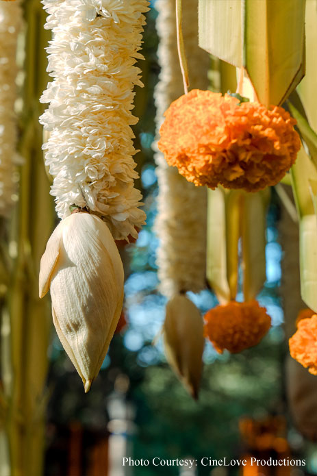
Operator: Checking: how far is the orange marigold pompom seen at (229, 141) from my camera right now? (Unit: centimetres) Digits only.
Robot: 50.3
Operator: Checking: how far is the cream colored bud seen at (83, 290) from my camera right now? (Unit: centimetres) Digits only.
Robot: 50.5
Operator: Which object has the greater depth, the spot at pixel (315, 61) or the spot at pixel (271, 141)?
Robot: spot at pixel (315, 61)
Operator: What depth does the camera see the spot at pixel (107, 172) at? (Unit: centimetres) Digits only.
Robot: 53.7
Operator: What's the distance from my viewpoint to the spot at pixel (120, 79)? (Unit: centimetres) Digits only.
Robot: 54.9
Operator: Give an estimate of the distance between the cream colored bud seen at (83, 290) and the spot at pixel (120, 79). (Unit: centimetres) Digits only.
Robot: 12.7
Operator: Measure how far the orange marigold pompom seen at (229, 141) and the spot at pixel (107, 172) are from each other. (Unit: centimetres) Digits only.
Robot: 7.5
